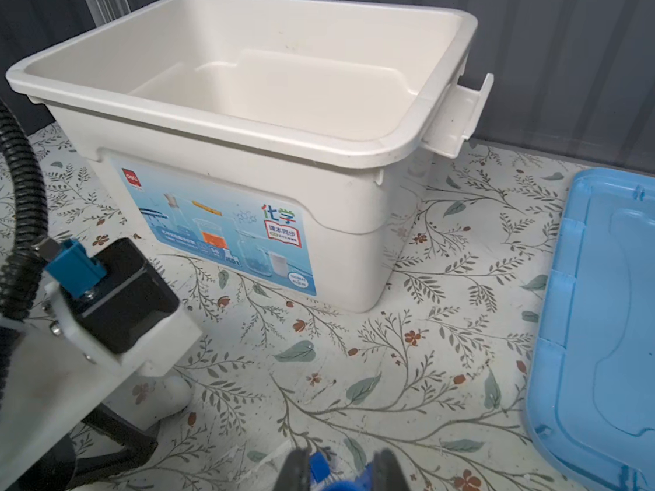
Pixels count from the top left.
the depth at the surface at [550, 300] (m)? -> ~0.329 m
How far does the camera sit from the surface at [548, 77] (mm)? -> ~468 mm
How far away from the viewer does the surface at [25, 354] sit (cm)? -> ~14.8 cm
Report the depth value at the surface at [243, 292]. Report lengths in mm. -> ~370 mm
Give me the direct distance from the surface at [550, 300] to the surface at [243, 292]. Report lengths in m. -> ~0.273 m
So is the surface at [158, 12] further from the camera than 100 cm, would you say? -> no
